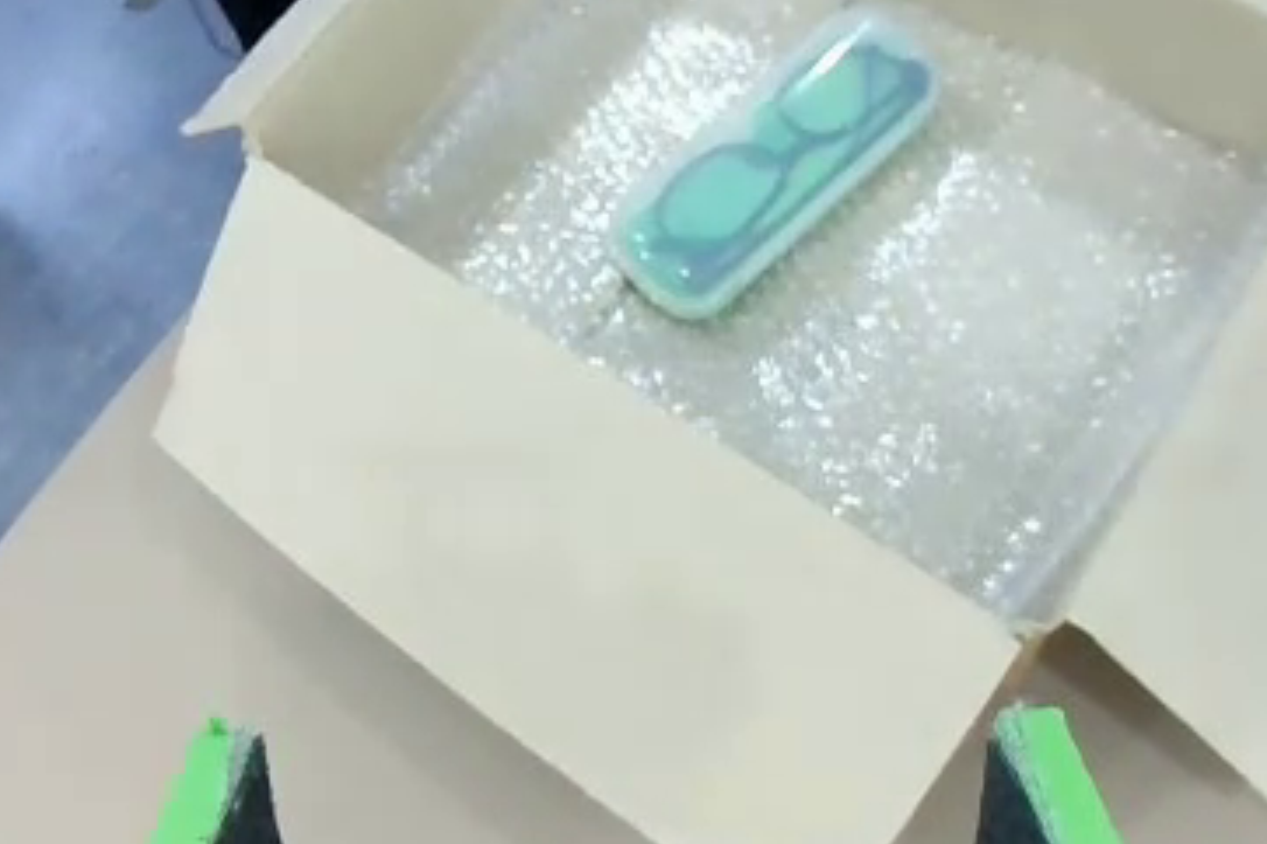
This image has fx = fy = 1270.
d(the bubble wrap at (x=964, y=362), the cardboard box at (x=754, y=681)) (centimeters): 17.1
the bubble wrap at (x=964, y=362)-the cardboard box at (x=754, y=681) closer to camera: cardboard box
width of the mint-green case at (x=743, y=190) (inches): 2.3
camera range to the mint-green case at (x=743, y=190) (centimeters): 51.7
